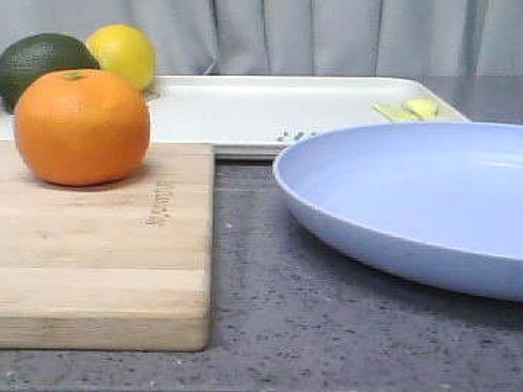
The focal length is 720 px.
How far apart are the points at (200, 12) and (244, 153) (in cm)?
37.7
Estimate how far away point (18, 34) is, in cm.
83.4
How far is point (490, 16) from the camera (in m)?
0.801
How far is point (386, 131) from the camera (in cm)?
45.6
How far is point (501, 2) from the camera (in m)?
0.789
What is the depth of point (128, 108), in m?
0.376
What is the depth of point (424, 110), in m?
0.601
